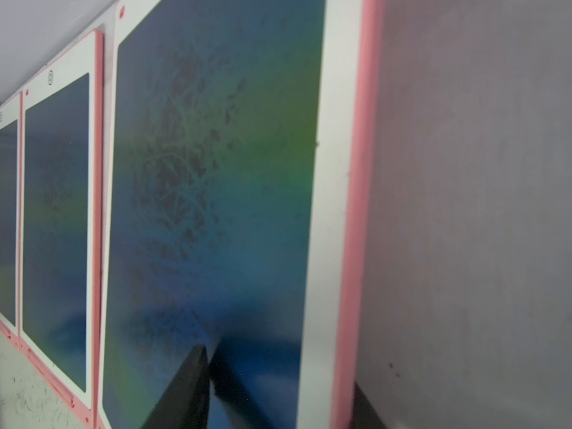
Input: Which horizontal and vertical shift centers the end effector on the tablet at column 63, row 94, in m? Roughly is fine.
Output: left 0.17m and up 0.06m
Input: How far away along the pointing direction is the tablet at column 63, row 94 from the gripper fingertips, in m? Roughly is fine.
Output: approx. 0.18m
